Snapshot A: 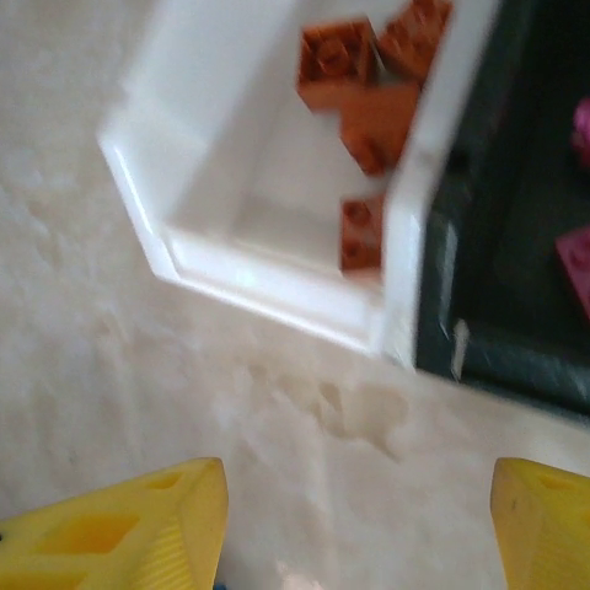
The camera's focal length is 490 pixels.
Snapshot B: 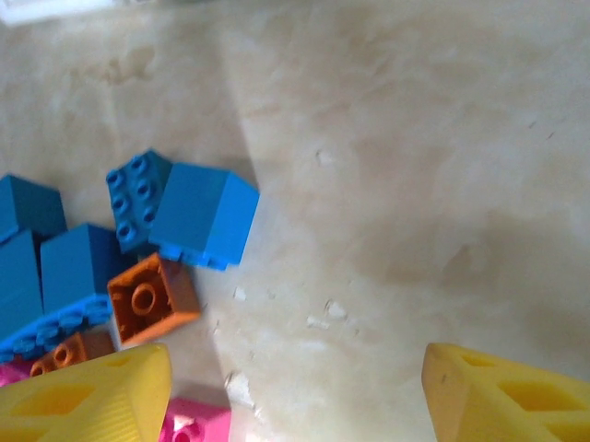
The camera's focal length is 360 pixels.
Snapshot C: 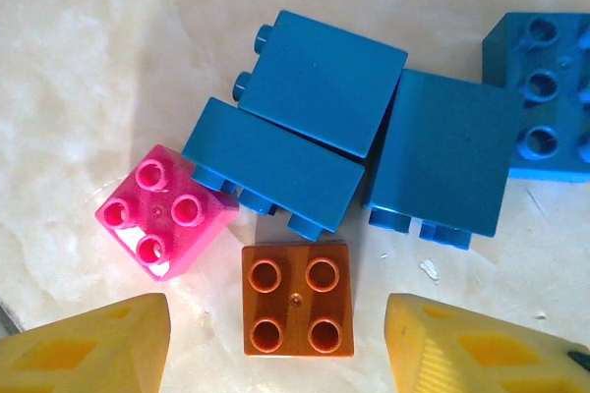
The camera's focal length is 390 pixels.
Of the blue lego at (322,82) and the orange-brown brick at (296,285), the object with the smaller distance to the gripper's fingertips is the orange-brown brick.
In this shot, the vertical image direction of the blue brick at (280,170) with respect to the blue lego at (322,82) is down.
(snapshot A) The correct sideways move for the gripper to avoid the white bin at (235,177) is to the right.
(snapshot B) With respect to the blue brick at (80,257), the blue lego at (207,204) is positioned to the right in the frame.
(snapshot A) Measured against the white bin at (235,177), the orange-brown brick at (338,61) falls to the right in the image.
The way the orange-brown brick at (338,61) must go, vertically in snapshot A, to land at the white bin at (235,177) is down.
